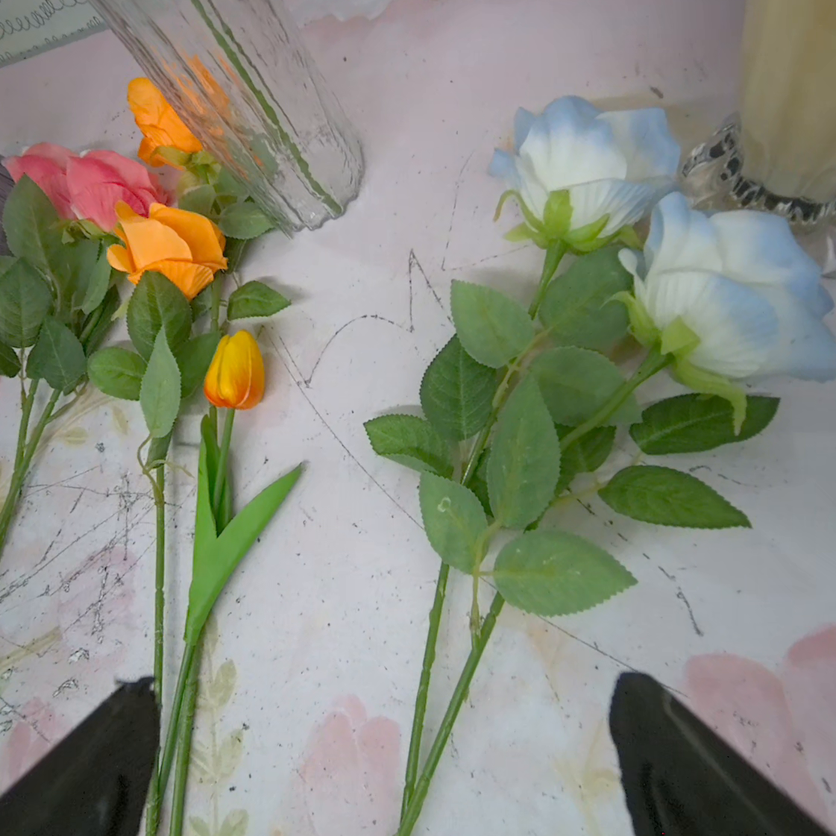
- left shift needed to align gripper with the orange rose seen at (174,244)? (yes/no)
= yes
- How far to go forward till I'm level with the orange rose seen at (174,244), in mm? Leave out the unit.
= 257
